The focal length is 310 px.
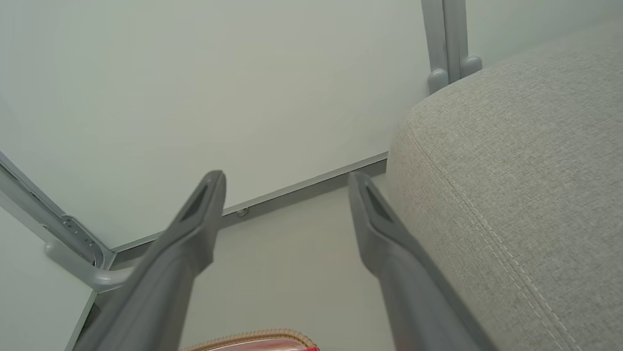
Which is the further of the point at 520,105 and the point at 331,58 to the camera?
the point at 331,58

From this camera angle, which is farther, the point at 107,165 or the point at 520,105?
the point at 107,165

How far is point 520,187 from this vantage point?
0.258m

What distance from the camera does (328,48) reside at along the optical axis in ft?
1.961

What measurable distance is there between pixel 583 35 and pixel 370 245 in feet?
1.469

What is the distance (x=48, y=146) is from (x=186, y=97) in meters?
0.353

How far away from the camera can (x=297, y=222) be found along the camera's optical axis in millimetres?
795

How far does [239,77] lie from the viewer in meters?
0.605

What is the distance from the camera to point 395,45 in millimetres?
615

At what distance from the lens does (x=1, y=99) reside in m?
0.540

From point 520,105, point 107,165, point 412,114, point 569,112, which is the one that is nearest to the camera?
point 569,112

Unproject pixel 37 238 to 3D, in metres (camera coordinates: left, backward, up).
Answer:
(0.609, -0.618, -0.143)

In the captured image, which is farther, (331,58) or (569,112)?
(331,58)

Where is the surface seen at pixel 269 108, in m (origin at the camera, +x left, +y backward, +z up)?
(0.092, -0.654, 0.144)

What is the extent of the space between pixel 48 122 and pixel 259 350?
629 mm

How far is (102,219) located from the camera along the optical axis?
2.525ft

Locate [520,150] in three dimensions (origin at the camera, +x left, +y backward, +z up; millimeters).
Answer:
(-175, -277, 21)

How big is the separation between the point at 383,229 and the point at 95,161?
0.785 m

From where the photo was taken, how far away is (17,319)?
0.533 meters

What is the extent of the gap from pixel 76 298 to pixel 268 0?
783mm

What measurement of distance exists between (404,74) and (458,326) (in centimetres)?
65.7

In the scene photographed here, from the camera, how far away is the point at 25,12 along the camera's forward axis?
1.497 feet

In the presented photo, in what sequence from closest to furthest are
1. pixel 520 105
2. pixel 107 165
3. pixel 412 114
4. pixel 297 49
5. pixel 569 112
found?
pixel 569 112, pixel 520 105, pixel 412 114, pixel 297 49, pixel 107 165
